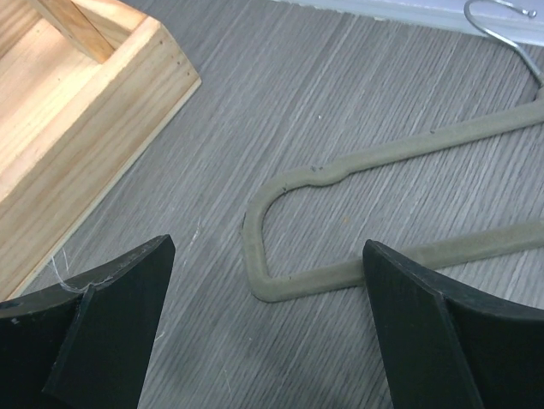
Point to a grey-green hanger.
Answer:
(399,154)

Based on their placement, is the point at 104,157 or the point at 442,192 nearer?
the point at 442,192

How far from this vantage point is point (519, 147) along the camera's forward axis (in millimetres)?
165

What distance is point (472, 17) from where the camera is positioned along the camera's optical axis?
0.198 meters

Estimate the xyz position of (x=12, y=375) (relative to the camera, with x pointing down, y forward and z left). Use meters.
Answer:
(0.031, 0.060, 0.047)

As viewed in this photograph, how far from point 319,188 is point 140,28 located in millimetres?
143

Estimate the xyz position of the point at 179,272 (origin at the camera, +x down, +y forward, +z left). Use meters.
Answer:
(0.039, 0.193, 0.053)

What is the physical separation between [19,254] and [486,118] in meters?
0.278

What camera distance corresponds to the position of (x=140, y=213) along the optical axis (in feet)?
0.710

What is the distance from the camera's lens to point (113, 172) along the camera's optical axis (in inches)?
8.85

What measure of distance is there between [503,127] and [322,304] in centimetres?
12.8

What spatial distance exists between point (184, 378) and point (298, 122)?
0.515 ft

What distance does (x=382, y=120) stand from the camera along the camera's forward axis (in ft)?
0.630

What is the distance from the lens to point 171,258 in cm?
14.9

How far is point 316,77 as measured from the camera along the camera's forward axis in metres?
0.216

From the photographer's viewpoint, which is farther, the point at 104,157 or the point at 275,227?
the point at 104,157

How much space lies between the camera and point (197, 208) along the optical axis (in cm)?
20.5

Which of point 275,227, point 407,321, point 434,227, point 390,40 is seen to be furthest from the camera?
point 390,40
